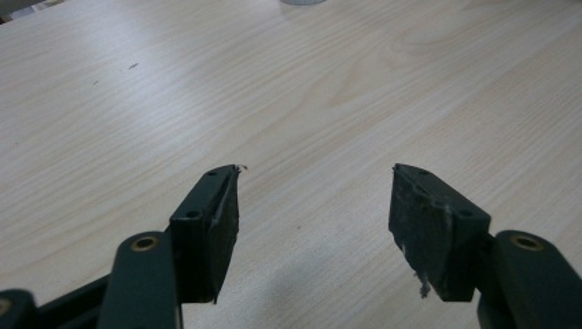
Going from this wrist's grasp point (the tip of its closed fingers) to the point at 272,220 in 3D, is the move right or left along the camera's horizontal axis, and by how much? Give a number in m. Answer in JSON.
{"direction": "left", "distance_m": 0.019}

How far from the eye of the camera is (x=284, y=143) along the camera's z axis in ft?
0.61

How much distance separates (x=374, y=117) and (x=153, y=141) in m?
0.15

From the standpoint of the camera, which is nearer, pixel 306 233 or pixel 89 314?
pixel 89 314

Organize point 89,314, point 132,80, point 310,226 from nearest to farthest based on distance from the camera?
point 89,314 → point 310,226 → point 132,80

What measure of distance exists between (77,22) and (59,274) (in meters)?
0.29

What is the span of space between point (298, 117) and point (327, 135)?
25 millimetres

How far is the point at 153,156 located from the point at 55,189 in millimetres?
63

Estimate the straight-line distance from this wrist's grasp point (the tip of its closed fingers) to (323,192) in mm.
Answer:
50

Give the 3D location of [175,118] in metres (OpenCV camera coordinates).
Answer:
(-0.082, -0.033, 0.211)

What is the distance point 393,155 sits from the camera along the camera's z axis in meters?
0.17

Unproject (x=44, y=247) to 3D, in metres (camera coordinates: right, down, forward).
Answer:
(-0.136, 0.046, 0.163)

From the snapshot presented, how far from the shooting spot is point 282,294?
135 millimetres

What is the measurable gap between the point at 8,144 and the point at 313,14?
263mm

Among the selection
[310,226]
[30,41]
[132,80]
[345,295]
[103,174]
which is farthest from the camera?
[30,41]

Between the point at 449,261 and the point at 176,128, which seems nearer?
the point at 449,261

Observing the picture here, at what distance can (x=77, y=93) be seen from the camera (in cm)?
24.2

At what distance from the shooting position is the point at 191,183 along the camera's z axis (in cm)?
17.7

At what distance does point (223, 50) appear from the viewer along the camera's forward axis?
0.25 m

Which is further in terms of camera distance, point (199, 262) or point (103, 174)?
point (103, 174)

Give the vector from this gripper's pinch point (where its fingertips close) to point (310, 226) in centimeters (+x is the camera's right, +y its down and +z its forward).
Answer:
(0.0, 2.4, 3.8)

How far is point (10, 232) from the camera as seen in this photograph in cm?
17.1

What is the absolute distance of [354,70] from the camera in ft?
0.71

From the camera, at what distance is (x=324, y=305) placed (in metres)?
0.13

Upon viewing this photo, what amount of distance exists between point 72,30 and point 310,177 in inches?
12.28

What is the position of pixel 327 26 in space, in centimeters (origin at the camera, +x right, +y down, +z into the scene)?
(3.1, -11.9, 25.6)

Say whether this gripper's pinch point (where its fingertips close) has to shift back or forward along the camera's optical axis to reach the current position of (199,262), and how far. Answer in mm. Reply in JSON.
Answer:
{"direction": "back", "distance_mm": 42}
